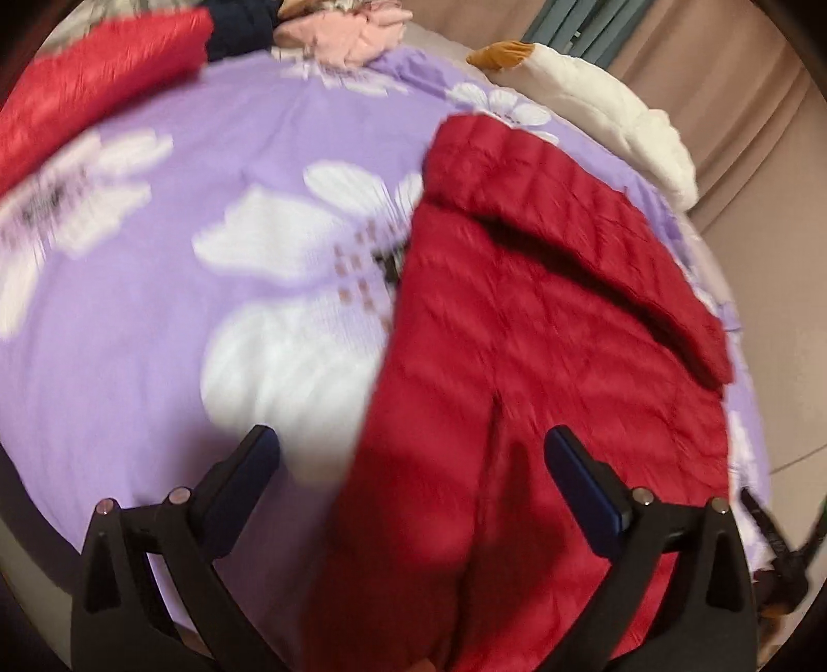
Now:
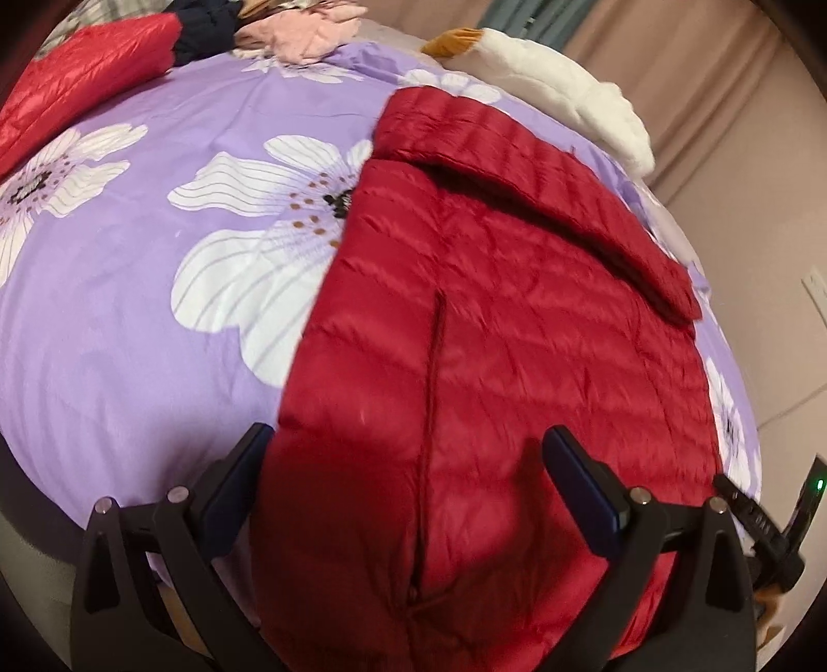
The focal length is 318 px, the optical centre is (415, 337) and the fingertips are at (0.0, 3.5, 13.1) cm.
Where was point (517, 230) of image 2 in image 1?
[574, 299]
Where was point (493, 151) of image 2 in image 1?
[555, 205]
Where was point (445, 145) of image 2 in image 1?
[506, 197]
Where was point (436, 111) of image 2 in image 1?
[493, 148]
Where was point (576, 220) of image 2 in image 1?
[632, 290]
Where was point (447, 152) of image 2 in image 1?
[508, 206]
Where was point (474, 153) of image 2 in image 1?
[536, 209]
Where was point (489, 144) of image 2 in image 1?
[550, 196]
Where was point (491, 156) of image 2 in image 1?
[553, 212]
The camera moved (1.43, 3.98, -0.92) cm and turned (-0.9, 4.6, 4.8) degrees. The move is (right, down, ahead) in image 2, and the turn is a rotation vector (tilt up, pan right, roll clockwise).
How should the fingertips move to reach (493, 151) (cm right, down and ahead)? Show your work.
Same point in image 1: (555, 205)
Lens distortion: too large to triangulate
Depth ≈ 21.4 cm
Right of the camera ≈ 6.2 cm
Down from the camera ≈ -14.7 cm
Offset = (right, down, depth) − fingertips = (6.2, -14.7, 21.4) − (0.0, 3.5, 13.1) = (6.2, -18.2, 8.3) cm
Between the fingers? no
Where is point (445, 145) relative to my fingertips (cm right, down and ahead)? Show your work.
Same point in image 1: (506, 197)
Lens distortion: too large to triangulate
Depth ≈ 20.1 cm
Right of the camera ≈ 2.2 cm
Down from the camera ≈ -14.1 cm
Offset = (right, down, depth) − fingertips = (2.2, -14.1, 20.1) − (0.0, 3.5, 13.1) = (2.2, -17.6, 7.0) cm
Between the fingers? no
